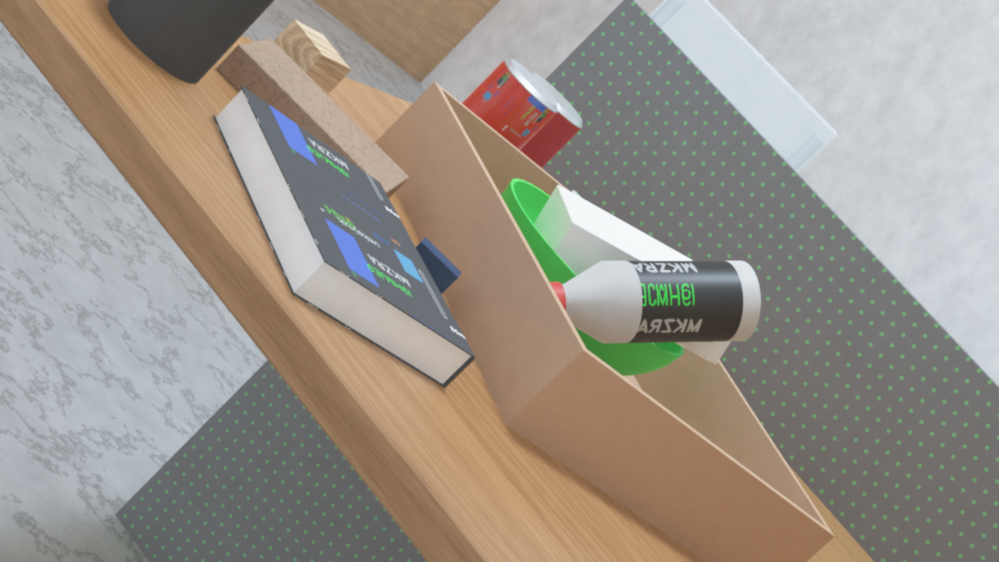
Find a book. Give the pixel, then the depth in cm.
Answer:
(341, 240), 118.3 cm

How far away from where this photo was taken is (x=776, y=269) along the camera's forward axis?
6.340 ft

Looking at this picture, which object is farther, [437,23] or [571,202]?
[437,23]

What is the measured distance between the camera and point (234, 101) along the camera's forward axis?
1.28m

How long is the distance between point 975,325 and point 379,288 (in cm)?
297.1

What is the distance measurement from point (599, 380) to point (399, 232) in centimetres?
17.6

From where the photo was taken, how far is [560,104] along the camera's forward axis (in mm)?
1765

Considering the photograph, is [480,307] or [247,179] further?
[480,307]

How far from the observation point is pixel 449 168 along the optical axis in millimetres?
1481

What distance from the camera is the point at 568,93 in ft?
6.66

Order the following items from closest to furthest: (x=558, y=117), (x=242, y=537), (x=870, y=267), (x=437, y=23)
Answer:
1. (x=558, y=117)
2. (x=870, y=267)
3. (x=242, y=537)
4. (x=437, y=23)

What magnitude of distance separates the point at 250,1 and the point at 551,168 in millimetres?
795

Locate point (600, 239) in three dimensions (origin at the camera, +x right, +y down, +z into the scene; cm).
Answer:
(7.8, -3.2, 143.3)

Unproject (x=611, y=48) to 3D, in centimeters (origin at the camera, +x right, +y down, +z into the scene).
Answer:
(12.1, -25.2, 201.7)

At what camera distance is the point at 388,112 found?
1.72 metres

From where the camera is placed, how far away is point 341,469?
2.10m

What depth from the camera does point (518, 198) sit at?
5.119 feet

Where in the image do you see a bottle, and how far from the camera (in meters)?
(663, 301), 1.368 meters

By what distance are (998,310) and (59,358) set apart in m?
2.21
